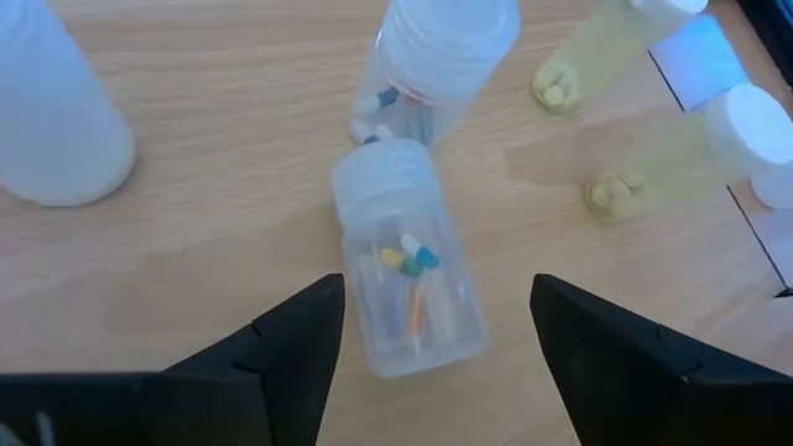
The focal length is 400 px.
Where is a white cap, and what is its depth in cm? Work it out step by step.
Pixel: (750, 124)
Endpoints: (736, 86), (764, 171)
Size in pixels = √((764 − 736)² + (171 − 86)²) = 89 px
True size ≈ 2.6 cm
Depth = focal length × true size ÷ size in pixels = 400 × 2.6 ÷ 89 = 11.7 cm
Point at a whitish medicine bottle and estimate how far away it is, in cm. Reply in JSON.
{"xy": [727, 141], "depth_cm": 11.5}
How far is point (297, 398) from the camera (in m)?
0.07
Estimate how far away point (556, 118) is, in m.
0.17
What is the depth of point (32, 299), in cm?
10.4
